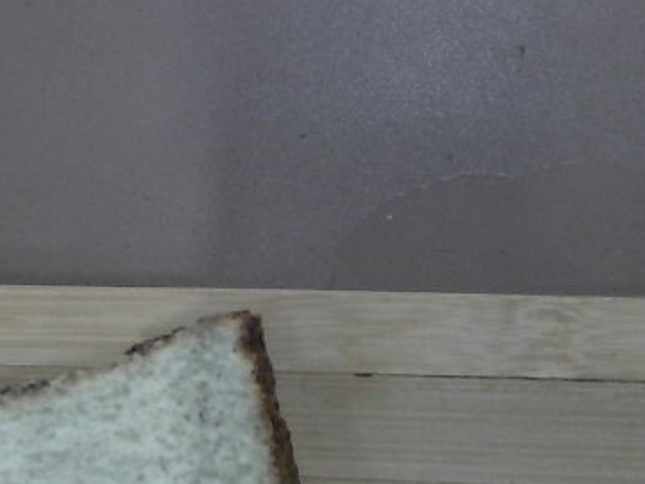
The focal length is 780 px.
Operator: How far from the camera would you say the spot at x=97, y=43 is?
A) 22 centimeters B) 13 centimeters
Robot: A
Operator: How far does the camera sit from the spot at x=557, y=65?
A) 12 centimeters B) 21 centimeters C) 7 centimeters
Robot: B
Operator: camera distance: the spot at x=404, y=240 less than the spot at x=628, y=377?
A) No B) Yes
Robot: A
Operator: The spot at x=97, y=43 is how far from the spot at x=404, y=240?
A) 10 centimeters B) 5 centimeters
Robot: A
